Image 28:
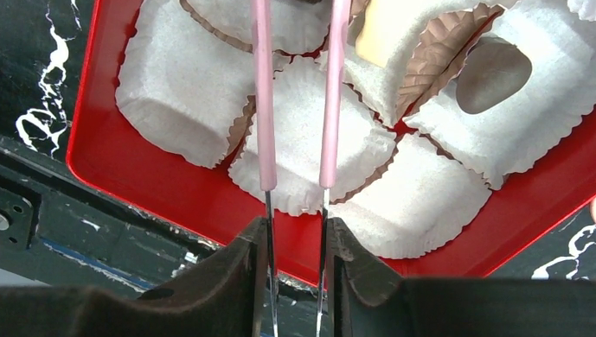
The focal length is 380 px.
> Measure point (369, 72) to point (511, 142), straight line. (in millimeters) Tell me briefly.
Best guess: 83 mm.
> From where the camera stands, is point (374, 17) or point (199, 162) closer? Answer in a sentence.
Point (374, 17) is closer.
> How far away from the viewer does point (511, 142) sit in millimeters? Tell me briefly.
Roughly 189 mm from the viewpoint.
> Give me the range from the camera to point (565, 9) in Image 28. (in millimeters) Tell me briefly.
Maybe 150 mm.
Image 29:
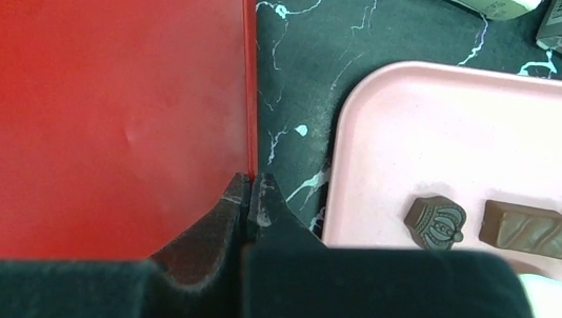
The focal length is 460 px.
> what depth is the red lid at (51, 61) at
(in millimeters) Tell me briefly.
Maybe 203 mm.
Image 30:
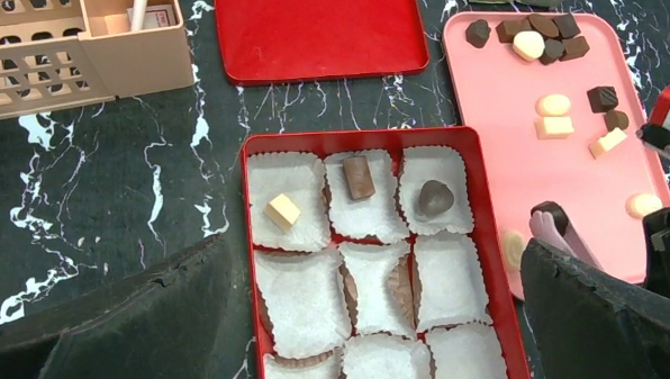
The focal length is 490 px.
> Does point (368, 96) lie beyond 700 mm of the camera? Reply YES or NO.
NO
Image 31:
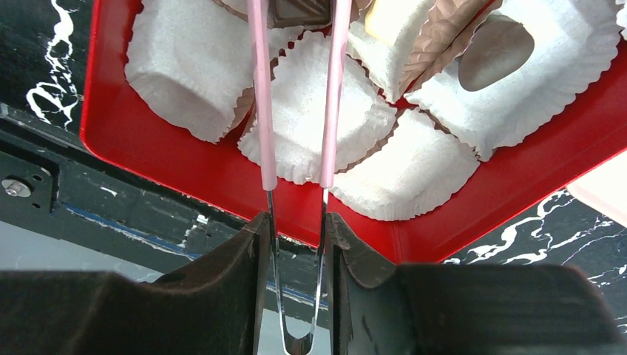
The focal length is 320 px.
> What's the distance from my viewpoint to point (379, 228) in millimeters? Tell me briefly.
232 mm or so.
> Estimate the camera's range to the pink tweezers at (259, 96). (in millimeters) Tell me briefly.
Maybe 125 mm.
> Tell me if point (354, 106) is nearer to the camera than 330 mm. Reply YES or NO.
YES
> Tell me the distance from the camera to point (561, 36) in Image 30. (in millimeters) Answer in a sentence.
That's 516 mm.
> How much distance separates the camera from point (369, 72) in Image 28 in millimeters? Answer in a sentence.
I'd estimate 179 mm.
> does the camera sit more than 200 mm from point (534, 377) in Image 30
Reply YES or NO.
YES
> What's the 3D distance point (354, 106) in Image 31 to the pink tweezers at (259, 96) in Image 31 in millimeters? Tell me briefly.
roughly 75 mm
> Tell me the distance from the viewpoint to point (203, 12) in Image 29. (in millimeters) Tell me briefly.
About 194 mm.
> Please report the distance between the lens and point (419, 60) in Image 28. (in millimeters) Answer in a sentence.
Its depth is about 169 mm.
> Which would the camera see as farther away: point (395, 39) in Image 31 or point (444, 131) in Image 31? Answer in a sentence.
Point (444, 131) in Image 31 is further.
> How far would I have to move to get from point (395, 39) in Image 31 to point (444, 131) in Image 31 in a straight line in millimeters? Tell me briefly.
Estimated: 57 mm.
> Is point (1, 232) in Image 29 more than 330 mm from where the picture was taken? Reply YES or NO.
NO
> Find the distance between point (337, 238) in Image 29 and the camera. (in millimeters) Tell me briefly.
Somewhere near 225 mm.
